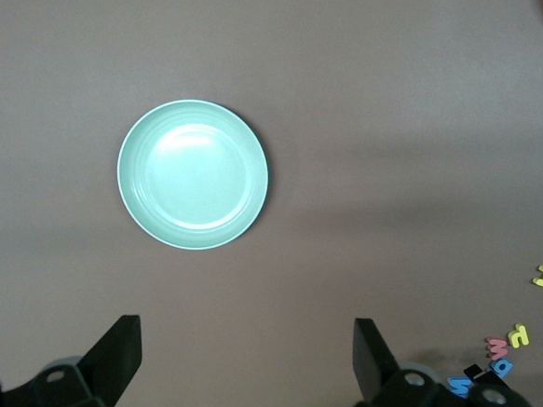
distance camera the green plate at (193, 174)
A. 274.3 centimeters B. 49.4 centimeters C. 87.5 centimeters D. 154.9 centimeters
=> B. 49.4 centimeters
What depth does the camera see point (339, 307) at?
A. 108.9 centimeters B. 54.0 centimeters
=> B. 54.0 centimeters
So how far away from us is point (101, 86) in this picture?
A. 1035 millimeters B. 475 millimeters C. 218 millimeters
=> B. 475 millimeters
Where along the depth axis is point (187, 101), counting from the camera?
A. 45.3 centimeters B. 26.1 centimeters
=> A. 45.3 centimeters
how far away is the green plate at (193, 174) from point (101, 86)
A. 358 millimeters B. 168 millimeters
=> B. 168 millimeters
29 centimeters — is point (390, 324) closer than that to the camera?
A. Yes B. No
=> B. No
